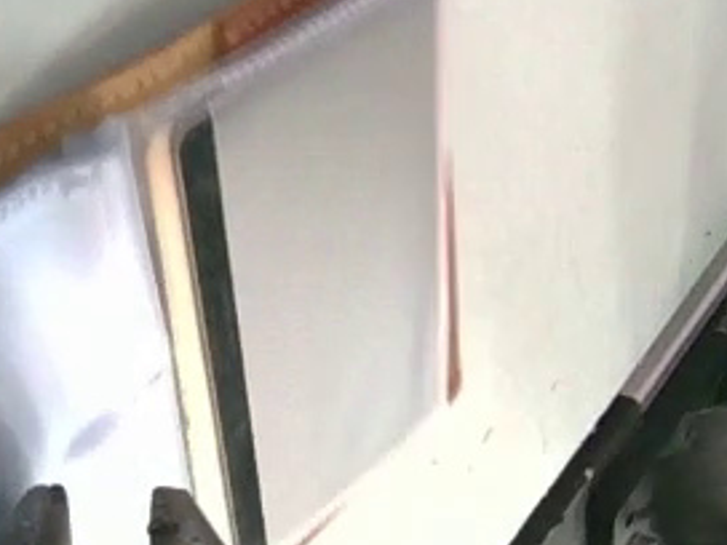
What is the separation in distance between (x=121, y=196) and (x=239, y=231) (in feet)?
0.082

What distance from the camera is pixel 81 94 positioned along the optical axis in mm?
138

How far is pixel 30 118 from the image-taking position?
0.133 m

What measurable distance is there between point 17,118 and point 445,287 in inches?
4.16

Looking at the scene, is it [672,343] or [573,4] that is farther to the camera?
[672,343]

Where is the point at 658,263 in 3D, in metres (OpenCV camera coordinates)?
(0.082, -0.002, 0.357)

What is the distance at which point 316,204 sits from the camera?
17.5cm

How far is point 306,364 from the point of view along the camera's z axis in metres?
0.187

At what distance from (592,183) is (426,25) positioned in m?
0.115

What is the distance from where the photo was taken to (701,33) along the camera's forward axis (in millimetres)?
322

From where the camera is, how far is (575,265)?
30.1cm

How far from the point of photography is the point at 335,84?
17.1 centimetres

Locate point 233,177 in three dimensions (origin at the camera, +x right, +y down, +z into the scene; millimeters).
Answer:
(-18, -13, 157)

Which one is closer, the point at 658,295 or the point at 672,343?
the point at 658,295

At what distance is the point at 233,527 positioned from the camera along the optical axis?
0.614 feet

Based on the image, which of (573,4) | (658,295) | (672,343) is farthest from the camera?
(672,343)

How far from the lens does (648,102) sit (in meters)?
0.305

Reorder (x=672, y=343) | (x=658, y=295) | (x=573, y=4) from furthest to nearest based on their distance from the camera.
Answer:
(x=672, y=343) > (x=658, y=295) > (x=573, y=4)

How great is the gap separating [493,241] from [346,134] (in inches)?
3.40

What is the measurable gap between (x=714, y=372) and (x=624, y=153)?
0.134 meters

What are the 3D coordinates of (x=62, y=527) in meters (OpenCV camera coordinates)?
(-0.034, 0.029, 0.125)
